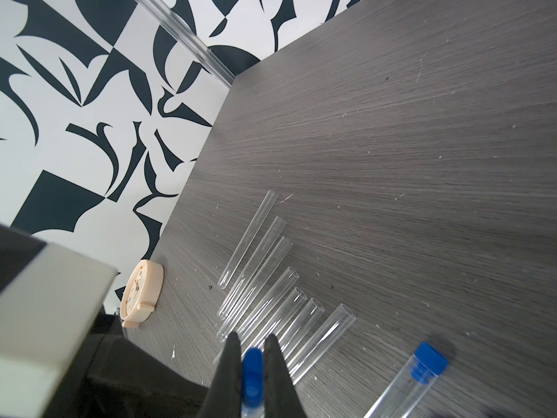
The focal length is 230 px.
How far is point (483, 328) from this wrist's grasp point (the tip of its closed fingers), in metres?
0.144

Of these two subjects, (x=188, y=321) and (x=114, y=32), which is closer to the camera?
(x=188, y=321)

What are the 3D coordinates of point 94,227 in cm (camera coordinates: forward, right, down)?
(57.6, -48.2, 4.6)

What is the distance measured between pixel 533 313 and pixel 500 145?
0.109m

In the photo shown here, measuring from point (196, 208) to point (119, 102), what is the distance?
337mm

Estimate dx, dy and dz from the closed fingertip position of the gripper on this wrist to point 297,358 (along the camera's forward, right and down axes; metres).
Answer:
(0.129, 0.024, 0.082)

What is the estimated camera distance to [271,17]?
1.707 ft

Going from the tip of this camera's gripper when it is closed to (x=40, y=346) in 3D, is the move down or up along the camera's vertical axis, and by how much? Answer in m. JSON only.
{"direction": "up", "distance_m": 0.022}

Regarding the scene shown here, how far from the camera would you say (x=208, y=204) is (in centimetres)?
50.4

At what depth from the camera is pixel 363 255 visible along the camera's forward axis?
22.1cm

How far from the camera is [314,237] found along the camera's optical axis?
0.880 feet

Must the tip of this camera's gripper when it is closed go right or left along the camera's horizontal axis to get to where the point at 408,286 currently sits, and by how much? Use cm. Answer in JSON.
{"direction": "right", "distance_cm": 10.6}

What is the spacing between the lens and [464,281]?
0.546ft

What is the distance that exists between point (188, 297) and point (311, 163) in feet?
0.994

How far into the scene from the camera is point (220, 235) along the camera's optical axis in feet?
1.370

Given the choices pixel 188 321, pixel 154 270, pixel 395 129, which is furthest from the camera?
pixel 154 270

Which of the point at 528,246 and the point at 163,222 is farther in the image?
the point at 163,222

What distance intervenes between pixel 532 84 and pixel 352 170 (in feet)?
0.460

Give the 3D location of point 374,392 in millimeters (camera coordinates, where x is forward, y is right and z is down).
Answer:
(174, 69, 124)

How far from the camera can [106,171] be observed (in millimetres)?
578

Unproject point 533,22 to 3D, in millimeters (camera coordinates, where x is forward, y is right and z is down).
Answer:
(205, 204, -140)

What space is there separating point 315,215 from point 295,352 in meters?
0.137

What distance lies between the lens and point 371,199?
0.782 ft

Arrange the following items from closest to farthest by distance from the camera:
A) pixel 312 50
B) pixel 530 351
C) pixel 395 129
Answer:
pixel 530 351, pixel 395 129, pixel 312 50

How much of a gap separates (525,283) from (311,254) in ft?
0.518

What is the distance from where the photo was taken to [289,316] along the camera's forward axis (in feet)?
0.819

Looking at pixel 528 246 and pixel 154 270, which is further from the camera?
pixel 154 270
